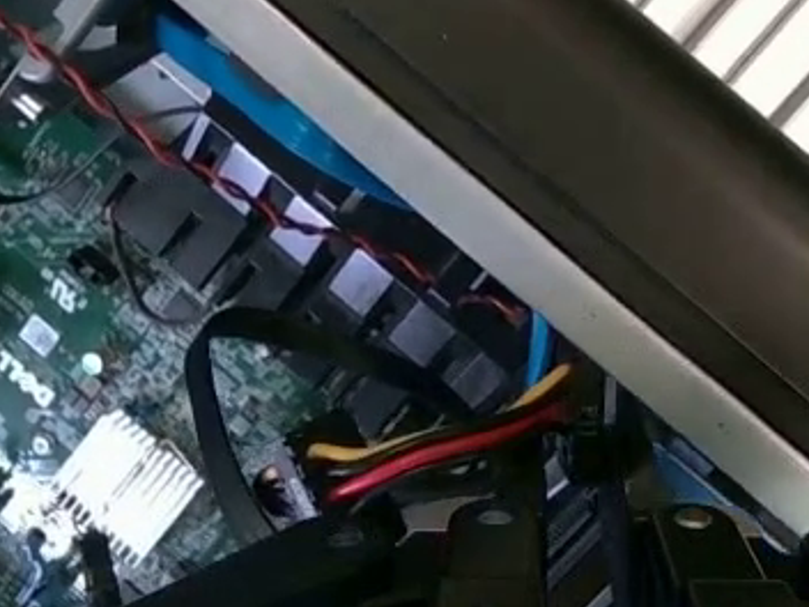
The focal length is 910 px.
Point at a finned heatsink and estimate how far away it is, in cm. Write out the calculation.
Position in the image: (129, 470)
Endpoints: (75, 448), (174, 523)
Apparent size = sqrt((174 - 75)**2 + (523 - 448)**2) = 124 px
Real size ~ 4.6 cm
Distance from the camera = focal length * real size / apparent size = 910 * 4.6 / 124 = 33.8 cm
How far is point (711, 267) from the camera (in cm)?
14.8
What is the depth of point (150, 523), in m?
0.33
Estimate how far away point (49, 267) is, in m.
0.33
